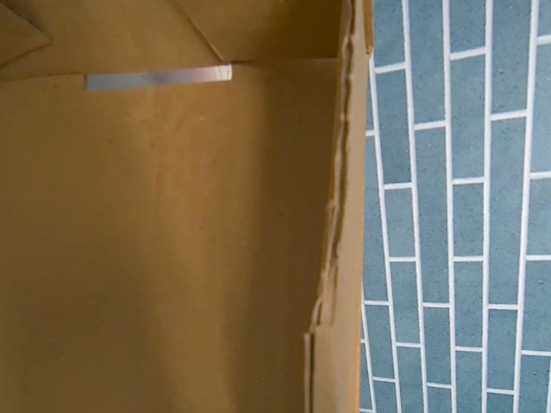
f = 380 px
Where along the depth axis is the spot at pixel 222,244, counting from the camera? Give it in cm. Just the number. 14.1
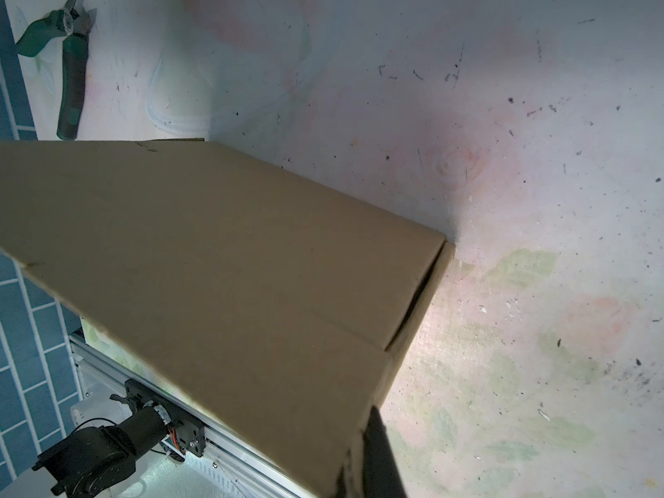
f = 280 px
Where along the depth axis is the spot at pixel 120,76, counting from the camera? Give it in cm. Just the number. 38.8
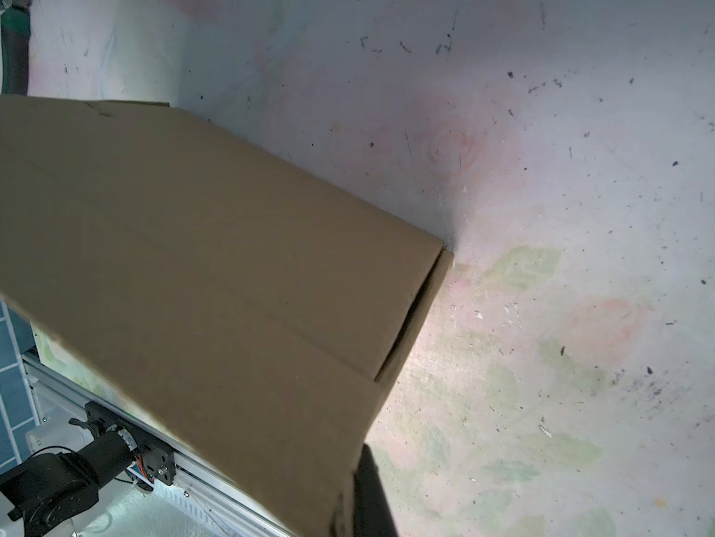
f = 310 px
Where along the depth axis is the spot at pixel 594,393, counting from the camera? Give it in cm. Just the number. 22.3
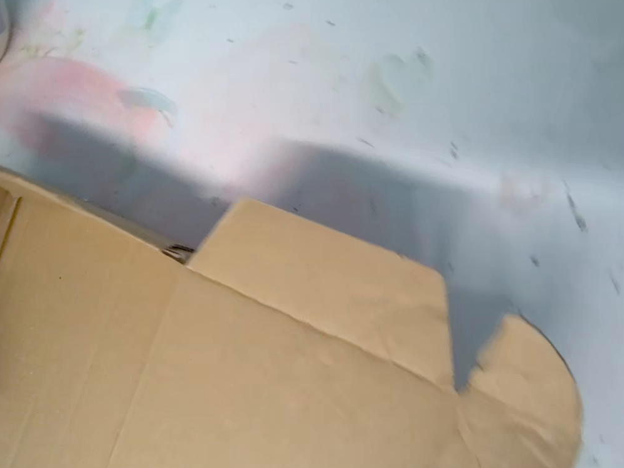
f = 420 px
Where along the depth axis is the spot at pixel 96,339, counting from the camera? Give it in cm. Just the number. 29.4
